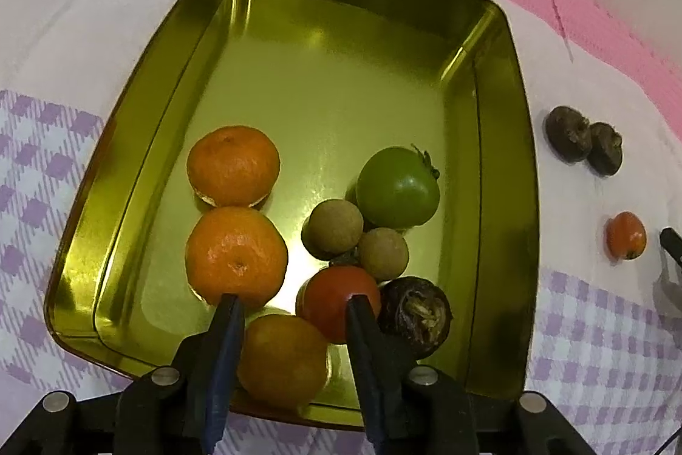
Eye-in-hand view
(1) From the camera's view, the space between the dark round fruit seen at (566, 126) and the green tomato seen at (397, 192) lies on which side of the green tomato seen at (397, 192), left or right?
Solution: right
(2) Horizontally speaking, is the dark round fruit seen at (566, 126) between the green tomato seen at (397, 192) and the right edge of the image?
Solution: yes
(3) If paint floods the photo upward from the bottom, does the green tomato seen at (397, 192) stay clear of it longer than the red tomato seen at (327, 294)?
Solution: yes
